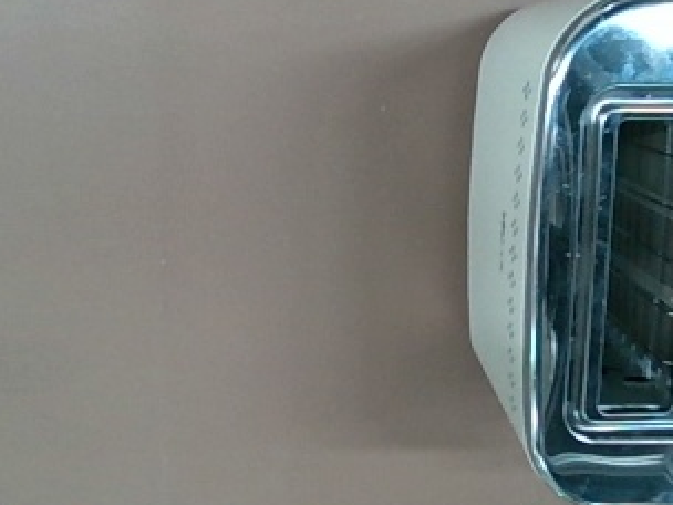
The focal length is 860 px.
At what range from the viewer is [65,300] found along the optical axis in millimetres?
569

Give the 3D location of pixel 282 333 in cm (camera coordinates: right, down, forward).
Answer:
(-3.7, 5.4, 58.0)

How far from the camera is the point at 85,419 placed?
0.591 m

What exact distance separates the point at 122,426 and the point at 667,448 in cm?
35.6

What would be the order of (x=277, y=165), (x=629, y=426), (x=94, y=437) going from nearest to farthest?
(x=629, y=426)
(x=277, y=165)
(x=94, y=437)

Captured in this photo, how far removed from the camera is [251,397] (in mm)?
591

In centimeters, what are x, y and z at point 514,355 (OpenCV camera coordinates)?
(8.8, 5.1, 42.9)

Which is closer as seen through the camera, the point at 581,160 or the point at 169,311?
the point at 581,160

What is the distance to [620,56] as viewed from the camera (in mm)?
366

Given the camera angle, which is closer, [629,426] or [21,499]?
[629,426]

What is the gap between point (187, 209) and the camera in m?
0.557

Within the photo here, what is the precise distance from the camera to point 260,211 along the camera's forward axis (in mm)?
559

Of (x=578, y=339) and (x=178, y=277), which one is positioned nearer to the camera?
(x=578, y=339)

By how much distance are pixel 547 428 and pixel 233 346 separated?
241 mm

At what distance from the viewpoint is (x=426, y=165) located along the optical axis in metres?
0.556

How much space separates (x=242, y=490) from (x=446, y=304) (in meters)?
0.195

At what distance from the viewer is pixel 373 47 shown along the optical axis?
53.6cm

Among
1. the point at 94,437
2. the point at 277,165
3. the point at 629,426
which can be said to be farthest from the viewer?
the point at 94,437

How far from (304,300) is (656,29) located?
0.293m

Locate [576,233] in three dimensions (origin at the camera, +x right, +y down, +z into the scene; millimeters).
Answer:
(108, -9, 387)

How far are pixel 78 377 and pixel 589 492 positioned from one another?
1.123ft

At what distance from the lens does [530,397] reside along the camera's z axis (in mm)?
412

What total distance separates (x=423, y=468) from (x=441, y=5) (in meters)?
0.316
